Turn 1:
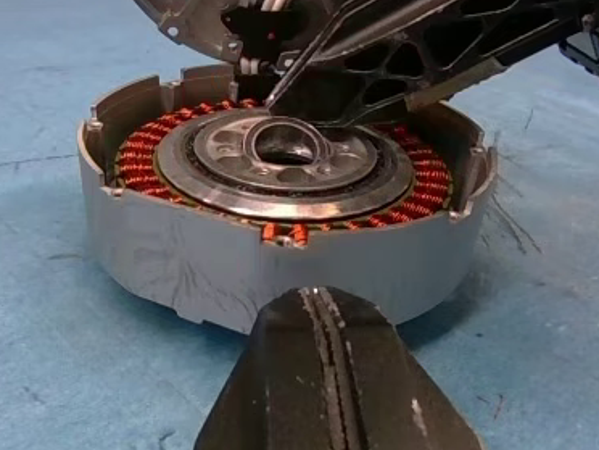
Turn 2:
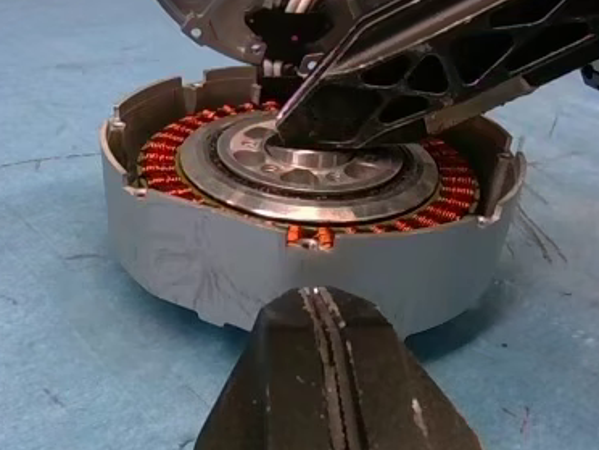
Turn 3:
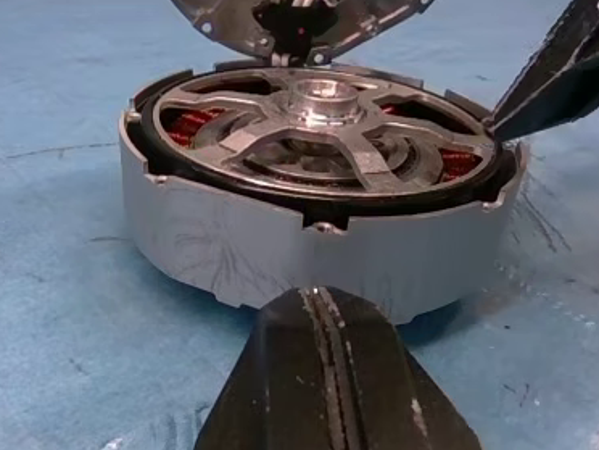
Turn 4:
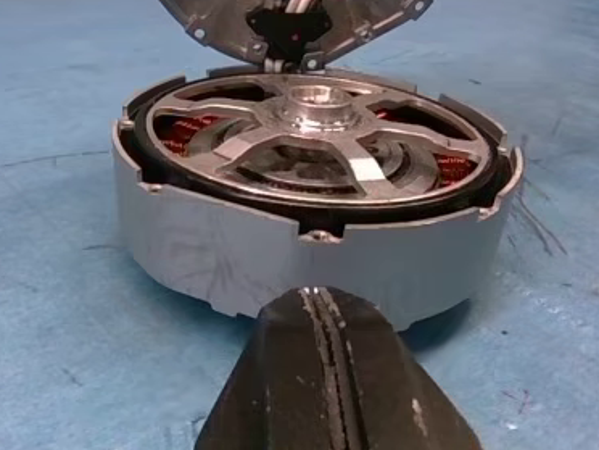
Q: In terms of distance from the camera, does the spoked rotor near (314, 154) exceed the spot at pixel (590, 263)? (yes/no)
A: No
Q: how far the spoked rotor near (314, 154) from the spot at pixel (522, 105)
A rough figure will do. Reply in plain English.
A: Straight line: 17 cm.
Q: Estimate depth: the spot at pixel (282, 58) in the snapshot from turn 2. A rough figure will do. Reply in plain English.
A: 18 cm, roughly.
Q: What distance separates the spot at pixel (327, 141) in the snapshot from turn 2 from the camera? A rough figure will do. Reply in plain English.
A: I'd estimate 14 cm.
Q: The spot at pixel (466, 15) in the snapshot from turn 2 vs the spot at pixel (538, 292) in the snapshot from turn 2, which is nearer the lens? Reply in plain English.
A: The spot at pixel (466, 15) in the snapshot from turn 2.
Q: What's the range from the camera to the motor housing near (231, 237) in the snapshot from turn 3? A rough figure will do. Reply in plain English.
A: The depth is 12 cm.
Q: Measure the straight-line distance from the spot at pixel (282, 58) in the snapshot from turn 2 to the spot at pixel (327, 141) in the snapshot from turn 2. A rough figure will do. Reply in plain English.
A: ~5 cm
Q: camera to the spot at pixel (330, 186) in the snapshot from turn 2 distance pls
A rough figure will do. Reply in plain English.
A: About 13 cm.
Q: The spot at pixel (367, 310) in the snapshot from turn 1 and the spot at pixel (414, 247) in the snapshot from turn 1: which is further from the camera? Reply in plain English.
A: The spot at pixel (414, 247) in the snapshot from turn 1 is deeper.
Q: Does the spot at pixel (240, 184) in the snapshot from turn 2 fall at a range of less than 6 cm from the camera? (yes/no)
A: No
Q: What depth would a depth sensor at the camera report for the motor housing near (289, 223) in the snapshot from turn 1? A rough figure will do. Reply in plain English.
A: It's roughly 12 cm from the lens.
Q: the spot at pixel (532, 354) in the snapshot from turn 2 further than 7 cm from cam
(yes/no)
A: Yes
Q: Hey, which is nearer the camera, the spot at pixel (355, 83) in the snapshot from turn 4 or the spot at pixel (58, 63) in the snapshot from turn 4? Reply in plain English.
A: The spot at pixel (355, 83) in the snapshot from turn 4 is closest.
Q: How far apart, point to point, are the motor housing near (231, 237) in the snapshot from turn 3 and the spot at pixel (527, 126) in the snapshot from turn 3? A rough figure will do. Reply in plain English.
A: ~6 cm
